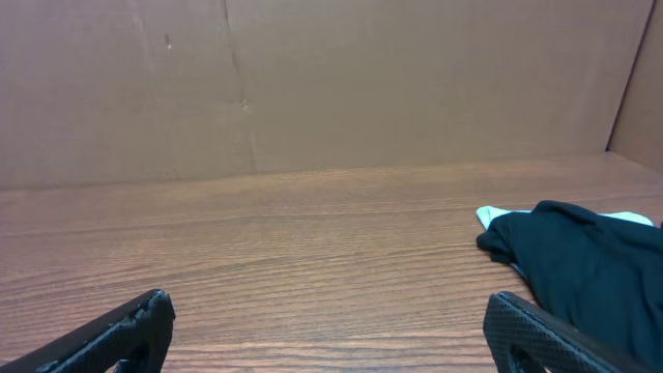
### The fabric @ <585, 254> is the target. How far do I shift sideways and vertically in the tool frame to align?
Right 242 millimeters, down 119 millimeters.

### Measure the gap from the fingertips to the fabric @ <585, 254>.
330 millimeters.

